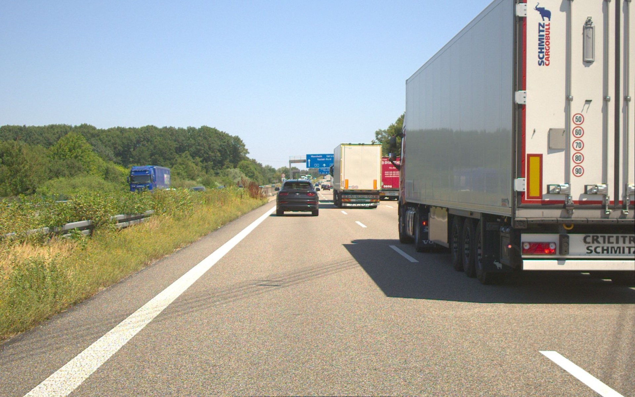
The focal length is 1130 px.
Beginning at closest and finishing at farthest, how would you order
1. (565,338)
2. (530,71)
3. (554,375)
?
(554,375) < (565,338) < (530,71)

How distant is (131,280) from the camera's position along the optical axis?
17850 mm

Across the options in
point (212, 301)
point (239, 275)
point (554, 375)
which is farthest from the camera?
point (239, 275)

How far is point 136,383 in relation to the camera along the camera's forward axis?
8617 mm

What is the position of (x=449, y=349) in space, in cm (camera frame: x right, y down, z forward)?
(125, 143, 1052)

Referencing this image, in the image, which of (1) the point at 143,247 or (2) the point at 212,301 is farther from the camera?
(1) the point at 143,247

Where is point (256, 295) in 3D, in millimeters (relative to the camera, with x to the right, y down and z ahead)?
(-814, 1382, 15536)

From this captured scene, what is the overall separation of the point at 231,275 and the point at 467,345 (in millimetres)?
8576

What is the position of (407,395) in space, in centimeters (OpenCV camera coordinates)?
(67, 146, 829)

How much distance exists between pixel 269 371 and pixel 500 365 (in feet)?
6.59

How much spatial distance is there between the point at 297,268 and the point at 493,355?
416 inches

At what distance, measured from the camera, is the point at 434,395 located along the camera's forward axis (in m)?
8.30

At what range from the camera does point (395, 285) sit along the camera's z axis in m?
17.2

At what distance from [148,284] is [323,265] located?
4.76 meters

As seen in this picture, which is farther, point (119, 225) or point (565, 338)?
point (119, 225)

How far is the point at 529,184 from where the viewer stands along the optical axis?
45.1 feet

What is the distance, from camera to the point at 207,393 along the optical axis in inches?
328

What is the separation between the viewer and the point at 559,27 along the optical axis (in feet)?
42.4

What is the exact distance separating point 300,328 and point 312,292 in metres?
3.95

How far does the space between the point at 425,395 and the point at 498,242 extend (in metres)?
8.19

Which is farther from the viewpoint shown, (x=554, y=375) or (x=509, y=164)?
(x=509, y=164)

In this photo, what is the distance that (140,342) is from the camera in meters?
11.0

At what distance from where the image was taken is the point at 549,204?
12545mm
